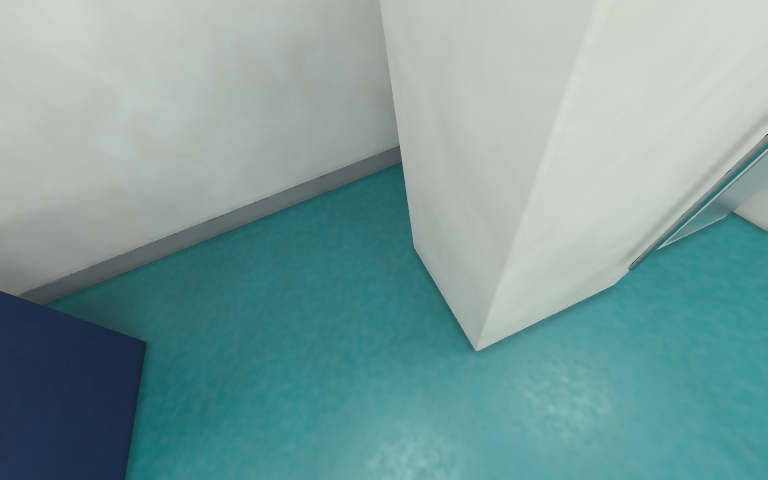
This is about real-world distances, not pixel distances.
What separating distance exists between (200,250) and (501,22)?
2223 mm

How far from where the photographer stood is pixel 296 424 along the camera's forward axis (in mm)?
1248

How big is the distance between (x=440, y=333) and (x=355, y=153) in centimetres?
136.1

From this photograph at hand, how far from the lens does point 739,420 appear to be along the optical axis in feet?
3.340

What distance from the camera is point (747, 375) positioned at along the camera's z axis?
3.573 ft

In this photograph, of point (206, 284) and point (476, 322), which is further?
point (206, 284)

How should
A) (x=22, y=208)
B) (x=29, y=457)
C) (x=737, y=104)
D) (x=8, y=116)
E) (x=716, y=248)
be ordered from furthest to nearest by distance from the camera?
(x=22, y=208) > (x=716, y=248) > (x=8, y=116) > (x=29, y=457) > (x=737, y=104)

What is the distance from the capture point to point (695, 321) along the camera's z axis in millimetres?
1227

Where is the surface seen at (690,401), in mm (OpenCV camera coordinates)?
(1185, 624, 1072)

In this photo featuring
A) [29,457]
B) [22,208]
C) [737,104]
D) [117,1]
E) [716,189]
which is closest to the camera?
[737,104]

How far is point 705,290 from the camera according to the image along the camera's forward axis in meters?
1.294

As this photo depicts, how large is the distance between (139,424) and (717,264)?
2.934 m

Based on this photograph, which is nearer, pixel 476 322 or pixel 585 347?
pixel 476 322

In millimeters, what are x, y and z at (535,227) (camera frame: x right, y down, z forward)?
(314, -26, 575)

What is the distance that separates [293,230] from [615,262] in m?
1.777

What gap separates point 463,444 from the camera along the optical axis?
1.109 m

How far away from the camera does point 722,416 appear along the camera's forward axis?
1032 mm

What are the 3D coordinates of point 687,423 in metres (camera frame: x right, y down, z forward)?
(1.135, 0.686, 1.037)

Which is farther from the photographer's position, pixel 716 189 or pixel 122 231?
pixel 122 231

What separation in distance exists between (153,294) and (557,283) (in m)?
2.303

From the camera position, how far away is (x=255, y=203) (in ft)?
6.525

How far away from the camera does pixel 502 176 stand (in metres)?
0.546

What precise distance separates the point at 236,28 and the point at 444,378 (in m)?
1.887
